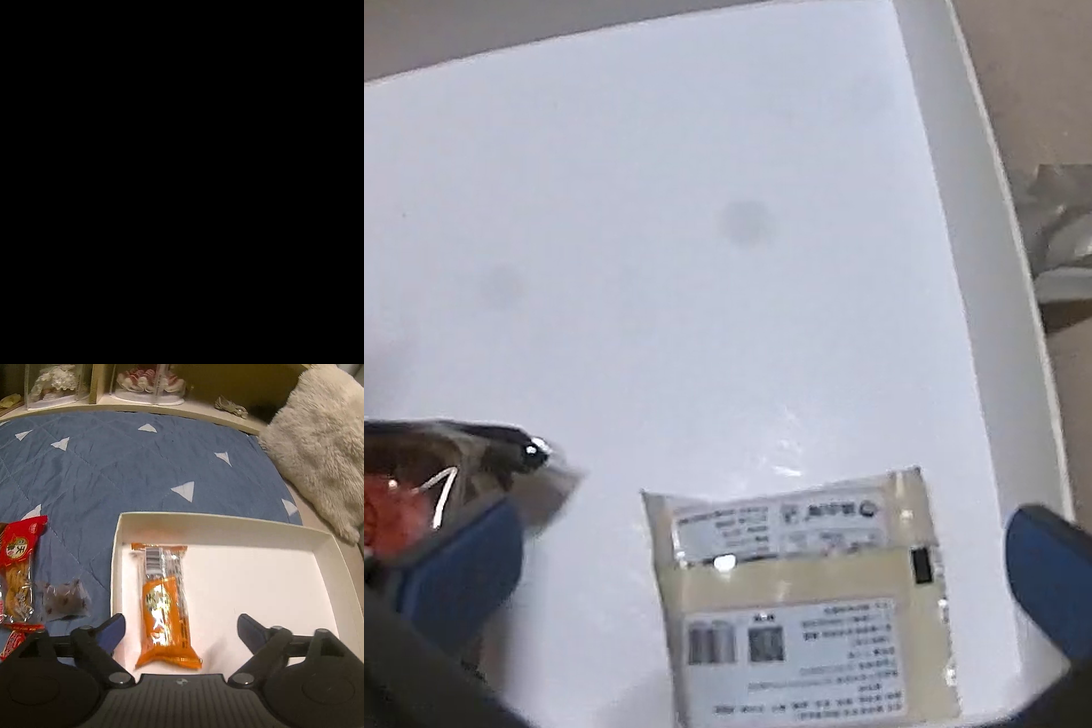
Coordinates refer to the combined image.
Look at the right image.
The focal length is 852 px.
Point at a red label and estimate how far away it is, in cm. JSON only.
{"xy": [379, 491], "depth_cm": 20.4}
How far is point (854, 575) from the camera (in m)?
0.205
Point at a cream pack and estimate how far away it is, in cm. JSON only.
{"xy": [813, 605], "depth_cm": 20.1}
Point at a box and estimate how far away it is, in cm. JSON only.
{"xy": [942, 26], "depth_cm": 24.7}
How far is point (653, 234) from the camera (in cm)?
27.5
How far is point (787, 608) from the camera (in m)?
0.201
